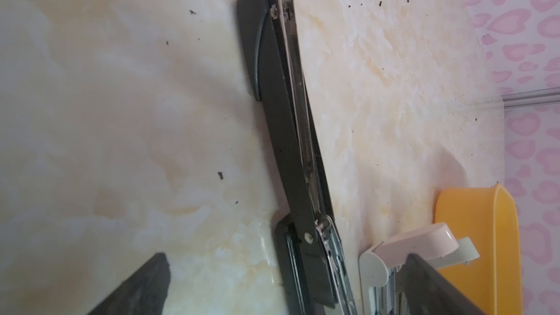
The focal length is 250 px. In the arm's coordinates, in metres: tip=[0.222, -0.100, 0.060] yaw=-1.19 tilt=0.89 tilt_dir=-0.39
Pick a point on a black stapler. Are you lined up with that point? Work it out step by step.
Black stapler: at (291, 97)
Where the gripper would land if it went straight down: (215, 236)
Error right in the picture ≈ 0.029 m
Error up in the picture ≈ 0.071 m
Picture right, in the arm's axes = (cos(yaw), sin(yaw)) = (cos(-1.19), sin(-1.19)) = (0.372, -0.928)
Picture up, in the arm's axes = (-sin(yaw), cos(yaw)) = (0.928, 0.372)
Move = error right · picture right + error up · picture up = 0.029 · (0.372, -0.928) + 0.071 · (0.928, 0.372) = (0.077, -0.001) m
Goal = tip + move = (0.222, -0.100) + (0.077, -0.001) = (0.299, -0.101) m
Length of the move = √(0.077² + (-0.001)²) = 0.077 m
Lined up (within 0.02 m)? 0.077 ≥ 0.02, so no
